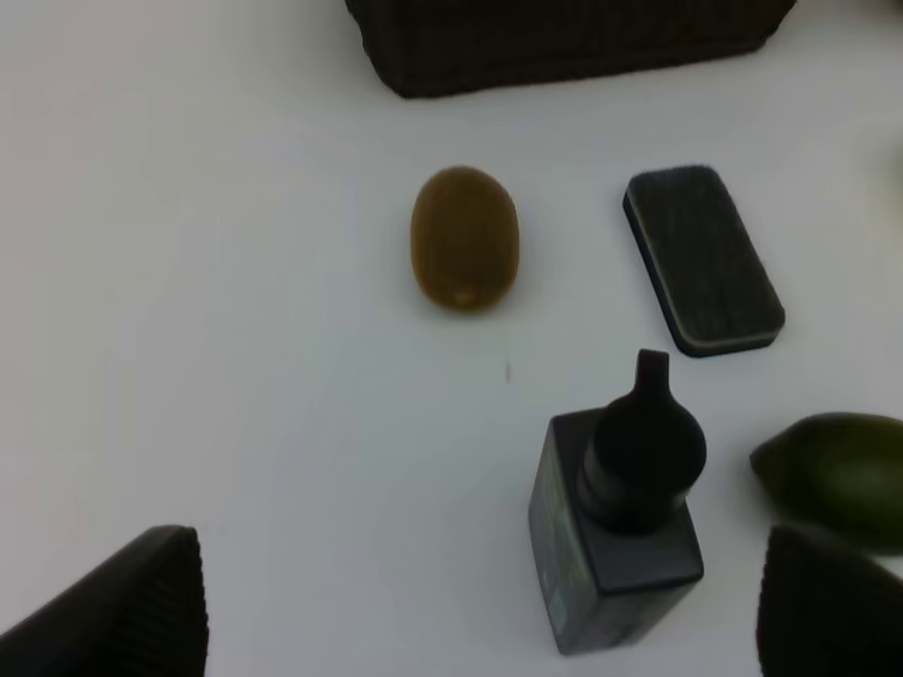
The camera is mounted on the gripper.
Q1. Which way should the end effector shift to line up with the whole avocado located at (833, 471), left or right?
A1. It's right for the whole avocado located at (833, 471).

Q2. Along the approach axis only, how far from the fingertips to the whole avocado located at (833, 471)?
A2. 19.1 centimetres more.

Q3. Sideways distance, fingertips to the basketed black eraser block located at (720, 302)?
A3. Maybe 12.6 centimetres to the right.

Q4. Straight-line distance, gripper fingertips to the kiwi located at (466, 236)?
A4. Estimated at 29.7 centimetres.

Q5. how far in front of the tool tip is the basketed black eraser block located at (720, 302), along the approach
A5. Still 29.1 centimetres.

